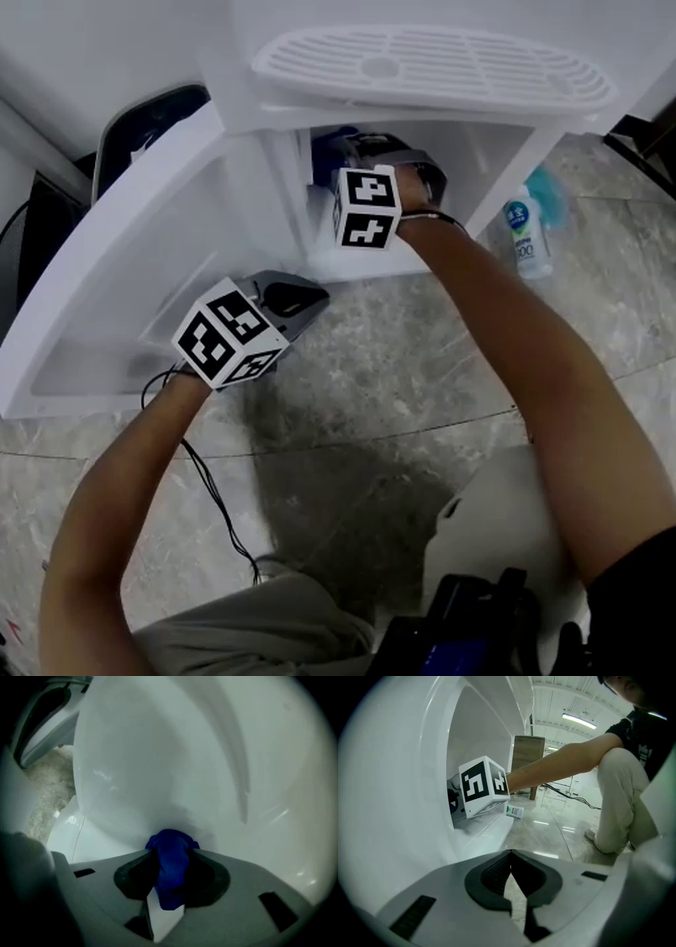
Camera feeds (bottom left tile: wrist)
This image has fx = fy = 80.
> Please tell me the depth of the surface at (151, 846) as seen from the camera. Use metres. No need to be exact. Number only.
0.11
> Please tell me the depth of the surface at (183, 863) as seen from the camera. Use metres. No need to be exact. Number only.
0.08
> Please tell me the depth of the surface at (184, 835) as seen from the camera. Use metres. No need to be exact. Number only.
0.10
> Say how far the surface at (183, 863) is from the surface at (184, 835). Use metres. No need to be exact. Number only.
0.03
